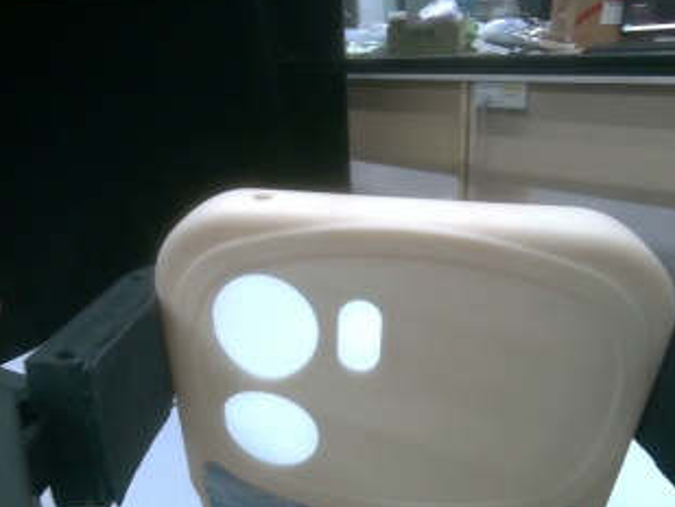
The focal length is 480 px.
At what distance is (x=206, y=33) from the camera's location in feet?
4.183

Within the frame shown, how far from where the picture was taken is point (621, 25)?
5.136 ft

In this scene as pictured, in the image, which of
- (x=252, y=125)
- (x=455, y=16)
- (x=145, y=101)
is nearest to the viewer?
(x=145, y=101)

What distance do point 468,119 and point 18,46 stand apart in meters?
1.306

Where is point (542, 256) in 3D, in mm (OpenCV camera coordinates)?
(30, 0, 70)

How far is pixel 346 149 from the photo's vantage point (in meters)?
1.432

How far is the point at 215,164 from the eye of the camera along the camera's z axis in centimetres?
129.9

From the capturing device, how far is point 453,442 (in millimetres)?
82

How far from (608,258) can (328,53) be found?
139.5 cm

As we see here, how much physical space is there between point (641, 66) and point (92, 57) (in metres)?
1.079

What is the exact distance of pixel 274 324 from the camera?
80mm

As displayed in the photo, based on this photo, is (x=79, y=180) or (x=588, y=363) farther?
(x=79, y=180)

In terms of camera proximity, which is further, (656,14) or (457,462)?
(656,14)

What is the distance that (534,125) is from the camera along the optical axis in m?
1.531

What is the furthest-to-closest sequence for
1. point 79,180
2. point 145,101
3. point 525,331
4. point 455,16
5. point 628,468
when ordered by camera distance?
point 455,16 > point 145,101 > point 79,180 > point 628,468 > point 525,331

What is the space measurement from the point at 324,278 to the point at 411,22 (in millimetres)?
1776

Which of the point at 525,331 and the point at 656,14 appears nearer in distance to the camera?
the point at 525,331

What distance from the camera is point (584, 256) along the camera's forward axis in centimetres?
6.9

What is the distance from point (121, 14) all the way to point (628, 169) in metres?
1.431

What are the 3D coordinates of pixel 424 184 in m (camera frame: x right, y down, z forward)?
(0.473, -0.372, 2.569)

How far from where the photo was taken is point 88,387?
0.065 metres

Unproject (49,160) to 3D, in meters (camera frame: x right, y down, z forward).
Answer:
(-0.541, -0.174, 0.886)

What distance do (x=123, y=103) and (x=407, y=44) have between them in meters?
1.022
